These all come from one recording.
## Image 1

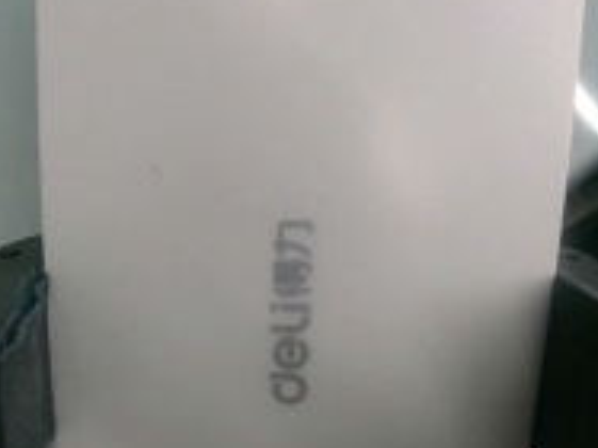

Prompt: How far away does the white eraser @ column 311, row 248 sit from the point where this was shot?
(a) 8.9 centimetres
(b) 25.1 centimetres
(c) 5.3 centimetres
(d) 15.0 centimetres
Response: a

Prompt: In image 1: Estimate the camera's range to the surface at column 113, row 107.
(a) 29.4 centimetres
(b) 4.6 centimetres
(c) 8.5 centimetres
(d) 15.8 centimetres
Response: c

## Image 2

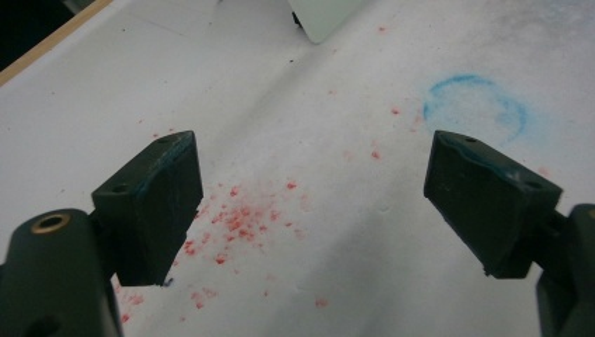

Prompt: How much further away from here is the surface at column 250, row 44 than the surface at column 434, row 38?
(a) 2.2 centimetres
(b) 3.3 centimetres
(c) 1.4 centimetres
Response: b

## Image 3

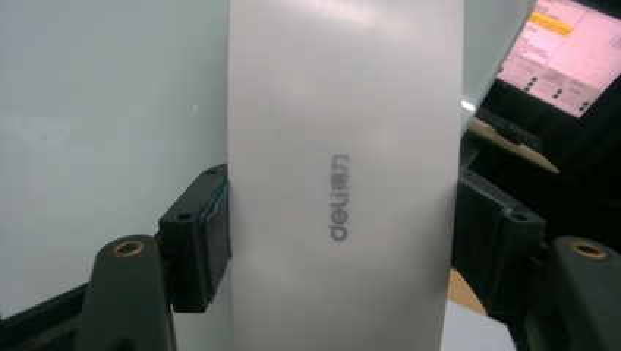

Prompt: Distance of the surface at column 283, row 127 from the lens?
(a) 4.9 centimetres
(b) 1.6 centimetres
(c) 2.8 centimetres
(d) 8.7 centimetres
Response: d

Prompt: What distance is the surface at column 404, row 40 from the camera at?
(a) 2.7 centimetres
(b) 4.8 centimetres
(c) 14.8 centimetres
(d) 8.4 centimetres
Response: d

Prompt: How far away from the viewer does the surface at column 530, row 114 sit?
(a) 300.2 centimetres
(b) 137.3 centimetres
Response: b

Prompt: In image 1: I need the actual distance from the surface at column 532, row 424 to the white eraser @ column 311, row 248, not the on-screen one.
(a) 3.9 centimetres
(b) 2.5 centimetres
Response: a

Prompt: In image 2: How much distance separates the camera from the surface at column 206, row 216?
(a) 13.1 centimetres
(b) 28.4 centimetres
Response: a

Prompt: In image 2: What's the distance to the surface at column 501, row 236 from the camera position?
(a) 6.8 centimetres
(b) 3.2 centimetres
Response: a

